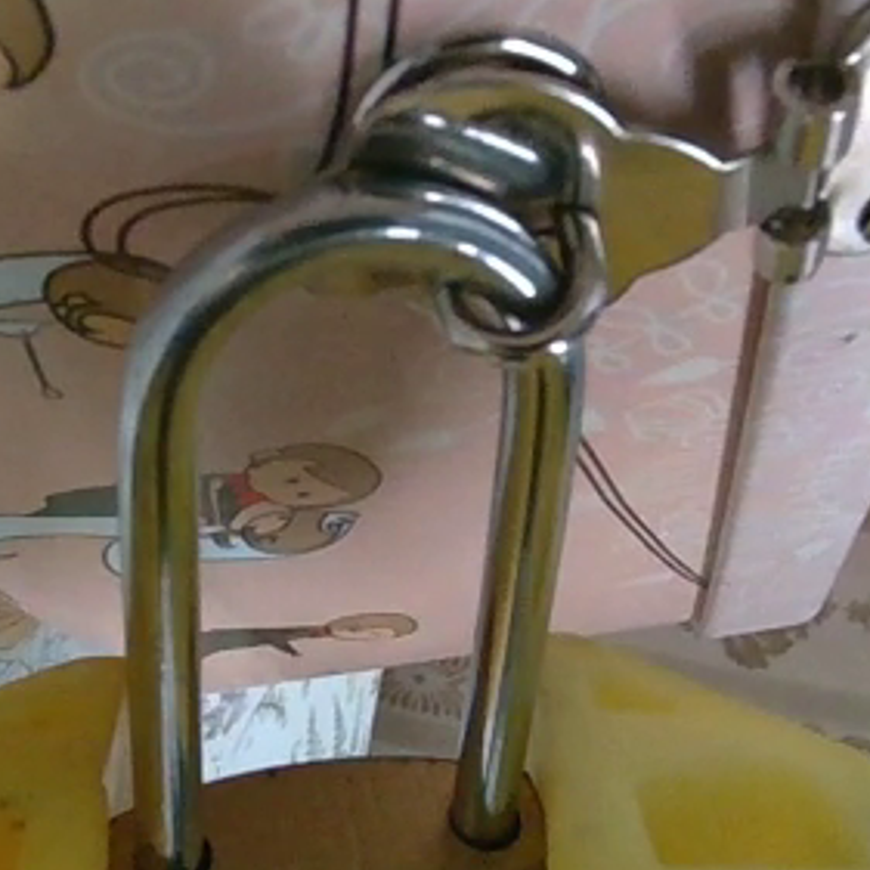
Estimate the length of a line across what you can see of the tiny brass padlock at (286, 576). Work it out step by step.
Physical span ~ 2.5 cm
Edges: (127, 561), (549, 603)
Span in pixels = sqrt((549 - 127)**2 + (603 - 561)**2) = 424 px
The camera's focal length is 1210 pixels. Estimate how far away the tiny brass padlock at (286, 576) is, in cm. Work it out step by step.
Distance from the camera = focal length * physical span / span in pixels = 1210 * 2.5 / 424 = 7.1 cm
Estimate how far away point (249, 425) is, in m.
0.081
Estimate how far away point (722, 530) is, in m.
0.106
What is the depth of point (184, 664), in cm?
6.9
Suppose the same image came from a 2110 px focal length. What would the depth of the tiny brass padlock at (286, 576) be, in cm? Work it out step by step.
Distance from the camera = focal length * physical span / span in pixels = 2110 * 2.5 / 424 = 12.4 cm
